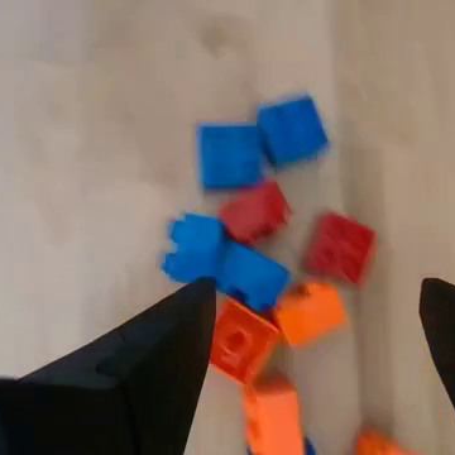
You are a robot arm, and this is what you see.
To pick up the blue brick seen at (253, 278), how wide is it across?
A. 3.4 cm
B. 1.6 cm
A
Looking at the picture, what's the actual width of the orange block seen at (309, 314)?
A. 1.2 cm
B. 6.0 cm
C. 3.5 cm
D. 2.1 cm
C
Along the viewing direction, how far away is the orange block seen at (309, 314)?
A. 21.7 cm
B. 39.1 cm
A
